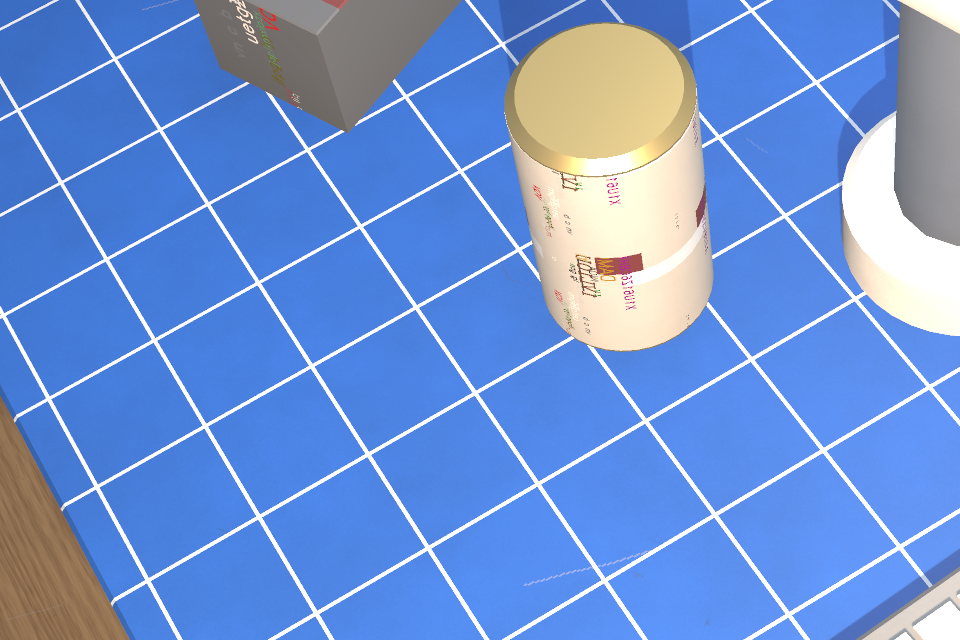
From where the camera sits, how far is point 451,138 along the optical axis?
89.1 centimetres

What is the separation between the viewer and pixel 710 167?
2.840 feet

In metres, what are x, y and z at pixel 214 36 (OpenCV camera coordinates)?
(-0.111, -0.118, 0.906)

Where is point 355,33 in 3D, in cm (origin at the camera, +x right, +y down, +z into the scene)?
(-5.0, -11.4, 86.9)

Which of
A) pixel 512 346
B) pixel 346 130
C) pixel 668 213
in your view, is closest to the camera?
pixel 668 213

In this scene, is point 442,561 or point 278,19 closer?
point 442,561

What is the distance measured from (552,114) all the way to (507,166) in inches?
5.67

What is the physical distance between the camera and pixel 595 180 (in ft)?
2.388

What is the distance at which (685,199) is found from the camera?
759 mm

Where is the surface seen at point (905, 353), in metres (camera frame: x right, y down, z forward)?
(0.158, 0.012, 0.808)

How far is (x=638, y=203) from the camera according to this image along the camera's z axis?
2.434 feet

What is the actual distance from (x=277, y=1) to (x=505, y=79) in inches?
4.13

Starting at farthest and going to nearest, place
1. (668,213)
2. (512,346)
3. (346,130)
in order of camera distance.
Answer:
(346,130) > (512,346) > (668,213)

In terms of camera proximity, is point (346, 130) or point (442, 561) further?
point (346, 130)

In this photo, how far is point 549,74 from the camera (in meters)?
0.746

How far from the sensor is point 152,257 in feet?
2.889

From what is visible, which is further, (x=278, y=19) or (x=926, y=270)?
(x=278, y=19)

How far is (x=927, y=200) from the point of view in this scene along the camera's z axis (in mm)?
775

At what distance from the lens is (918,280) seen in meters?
0.786

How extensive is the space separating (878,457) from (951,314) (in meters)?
0.059

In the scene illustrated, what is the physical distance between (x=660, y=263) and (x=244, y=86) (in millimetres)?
233

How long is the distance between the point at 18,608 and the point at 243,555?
98.7 centimetres
